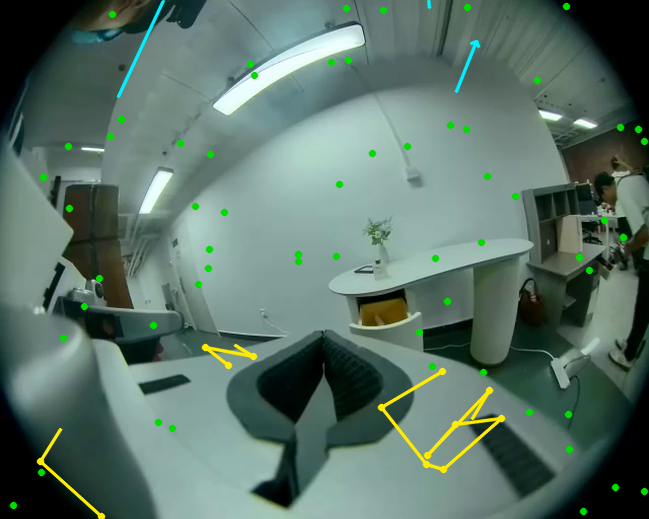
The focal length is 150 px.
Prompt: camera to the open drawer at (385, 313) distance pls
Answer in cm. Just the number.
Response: 74.7

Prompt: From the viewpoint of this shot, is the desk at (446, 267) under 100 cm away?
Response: Yes

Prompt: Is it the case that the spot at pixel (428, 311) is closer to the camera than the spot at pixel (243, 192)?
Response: Yes

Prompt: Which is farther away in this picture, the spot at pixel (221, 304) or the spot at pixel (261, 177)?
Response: spot at pixel (221, 304)

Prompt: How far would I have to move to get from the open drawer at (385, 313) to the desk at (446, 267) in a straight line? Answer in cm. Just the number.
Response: 37.8

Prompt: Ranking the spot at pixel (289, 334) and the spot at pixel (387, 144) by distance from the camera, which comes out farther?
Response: spot at pixel (289, 334)

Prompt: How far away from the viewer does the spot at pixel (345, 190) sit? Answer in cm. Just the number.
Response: 116.0

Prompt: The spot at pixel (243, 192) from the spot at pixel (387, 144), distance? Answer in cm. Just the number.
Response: 147.4

